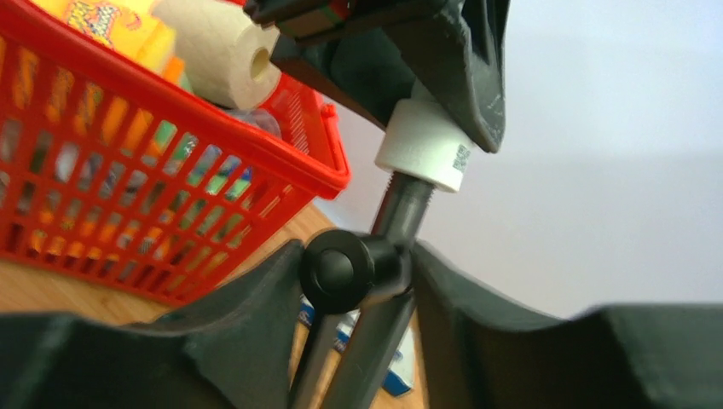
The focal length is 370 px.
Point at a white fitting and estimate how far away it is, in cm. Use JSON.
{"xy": [425, 151], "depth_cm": 13.9}
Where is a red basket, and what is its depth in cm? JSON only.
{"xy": [109, 240], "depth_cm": 30.6}
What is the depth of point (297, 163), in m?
0.265
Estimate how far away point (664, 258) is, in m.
0.613
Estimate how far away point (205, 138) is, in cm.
24.4
